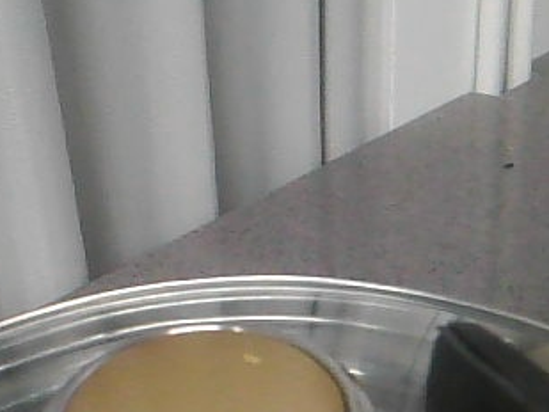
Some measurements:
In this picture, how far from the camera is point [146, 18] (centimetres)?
It's about 53.3 cm away.
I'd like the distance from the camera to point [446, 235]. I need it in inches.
Roughly 22.3 in.
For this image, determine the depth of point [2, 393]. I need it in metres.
Its depth is about 0.224 m.
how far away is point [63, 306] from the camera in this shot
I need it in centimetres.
Somewhere near 23.4 cm.
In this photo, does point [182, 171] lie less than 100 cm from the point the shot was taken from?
Yes.
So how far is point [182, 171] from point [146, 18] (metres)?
Around 0.108 m, point to point.
